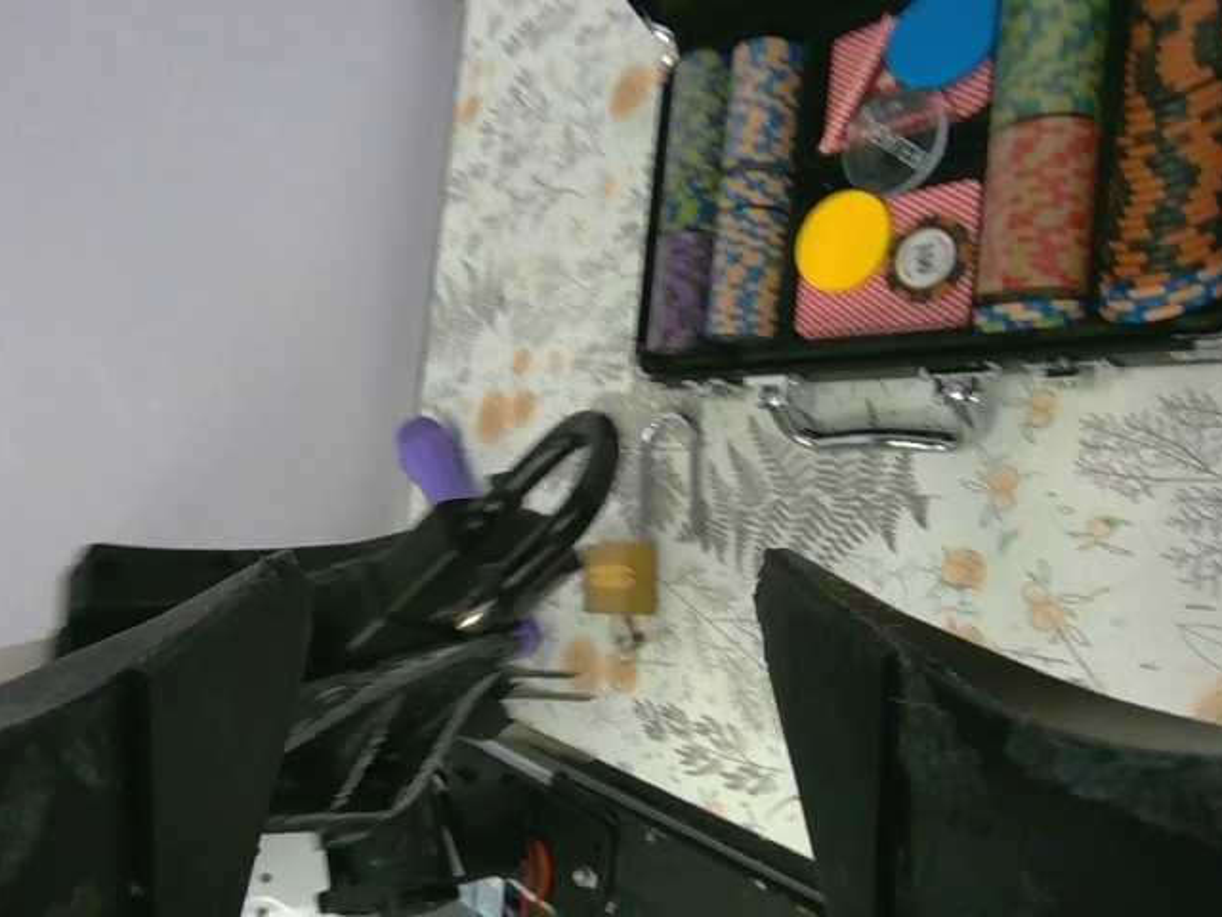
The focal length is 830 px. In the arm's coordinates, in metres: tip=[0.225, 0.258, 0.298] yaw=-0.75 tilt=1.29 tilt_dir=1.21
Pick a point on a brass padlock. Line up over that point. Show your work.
Brass padlock: pixel (621, 562)
Going straight down, the gripper lands at: (1132, 610)
Offset right in the image ≈ -0.266 m
Offset up in the image ≈ 0.041 m
Image right, in the arm's axes = (cos(yaw), sin(yaw)) = (cos(-0.75), sin(-0.75)) = (0.732, -0.682)
Image up, in the arm's axes = (-sin(yaw), cos(yaw)) = (0.682, 0.732)
Move = offset right · image right + offset up · image up = -0.266 · (0.732, -0.682) + 0.041 · (0.682, 0.732) = (-0.167, 0.211) m
New position = tip + move = (0.225, 0.258) + (-0.167, 0.211) = (0.058, 0.469) m
Distance to move = √((-0.167)² + 0.211²) = 0.269 m
Lined up already (within 0.02 m)? 0.269 ≥ 0.02, so no
